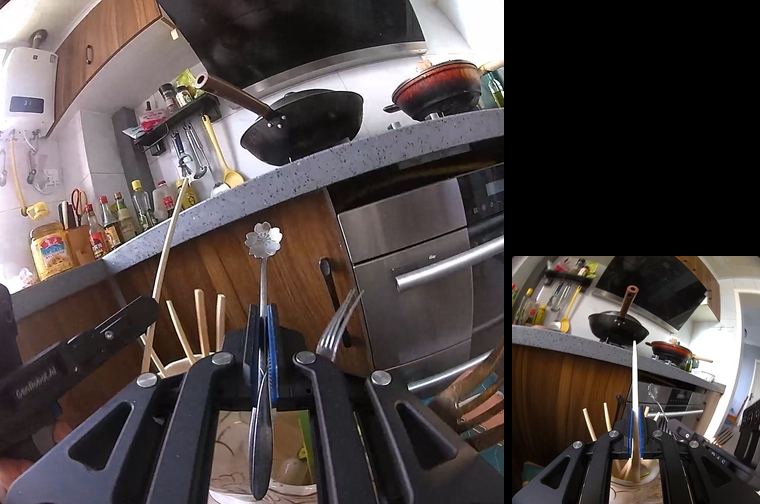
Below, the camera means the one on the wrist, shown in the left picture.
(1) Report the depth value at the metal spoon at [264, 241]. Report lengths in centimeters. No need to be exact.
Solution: 15 centimeters
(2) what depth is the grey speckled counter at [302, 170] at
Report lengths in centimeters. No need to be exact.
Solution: 28 centimeters
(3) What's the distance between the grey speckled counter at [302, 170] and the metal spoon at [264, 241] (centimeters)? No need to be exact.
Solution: 17 centimeters
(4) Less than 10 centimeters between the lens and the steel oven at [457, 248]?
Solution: Nope
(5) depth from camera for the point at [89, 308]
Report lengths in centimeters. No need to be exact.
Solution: 40 centimeters
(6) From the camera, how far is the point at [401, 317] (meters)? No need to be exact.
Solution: 0.31 meters
